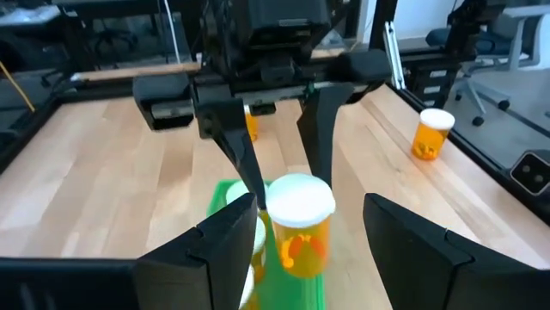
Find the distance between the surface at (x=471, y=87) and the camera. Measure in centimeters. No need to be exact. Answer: Approximately 216 centimeters.
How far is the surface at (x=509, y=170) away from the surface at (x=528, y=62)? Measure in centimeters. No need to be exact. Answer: Approximately 216 centimeters.
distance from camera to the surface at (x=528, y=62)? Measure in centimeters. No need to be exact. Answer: Approximately 189 centimeters.
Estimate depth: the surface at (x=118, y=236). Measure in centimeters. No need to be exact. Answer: Approximately 33 centimeters.
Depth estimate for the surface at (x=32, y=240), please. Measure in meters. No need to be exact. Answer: Approximately 0.33 meters.
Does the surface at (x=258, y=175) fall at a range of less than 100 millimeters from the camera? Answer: Nope.
